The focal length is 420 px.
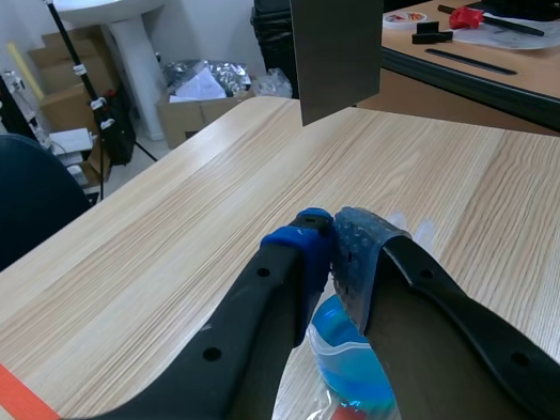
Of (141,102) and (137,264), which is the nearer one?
(137,264)

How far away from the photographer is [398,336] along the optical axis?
96mm

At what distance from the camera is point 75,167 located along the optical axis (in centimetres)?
180.9

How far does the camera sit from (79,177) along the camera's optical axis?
1.82 m

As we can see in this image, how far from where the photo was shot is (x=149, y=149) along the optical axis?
219.0cm

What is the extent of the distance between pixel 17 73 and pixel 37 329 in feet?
5.62

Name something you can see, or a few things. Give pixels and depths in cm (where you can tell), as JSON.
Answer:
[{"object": "beaker", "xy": [347, 366]}, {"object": "plate", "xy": [337, 33], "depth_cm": 14.8}]

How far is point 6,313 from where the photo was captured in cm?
39.8

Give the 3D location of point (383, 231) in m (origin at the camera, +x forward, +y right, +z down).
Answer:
(0.110, 0.027, 0.006)

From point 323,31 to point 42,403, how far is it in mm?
332

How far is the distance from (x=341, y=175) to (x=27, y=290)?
0.36 m

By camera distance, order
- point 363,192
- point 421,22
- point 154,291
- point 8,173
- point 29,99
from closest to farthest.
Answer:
point 154,291, point 363,192, point 8,173, point 421,22, point 29,99

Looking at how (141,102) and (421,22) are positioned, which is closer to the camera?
(421,22)

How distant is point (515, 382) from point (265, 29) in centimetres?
223.5

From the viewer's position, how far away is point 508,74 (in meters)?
0.61

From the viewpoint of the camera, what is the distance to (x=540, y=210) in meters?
0.40

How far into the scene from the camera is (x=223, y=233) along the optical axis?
0.45 m

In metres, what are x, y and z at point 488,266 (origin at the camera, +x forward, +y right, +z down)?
(0.355, 0.181, 0.049)
